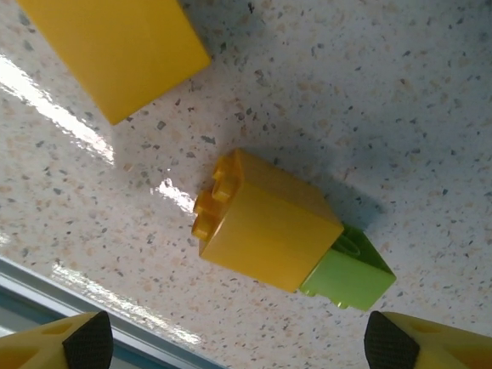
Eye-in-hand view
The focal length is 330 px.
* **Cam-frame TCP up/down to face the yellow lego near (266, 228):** up
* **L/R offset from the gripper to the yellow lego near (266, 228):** 0.009 m to the right
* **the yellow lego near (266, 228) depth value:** 0.107 m
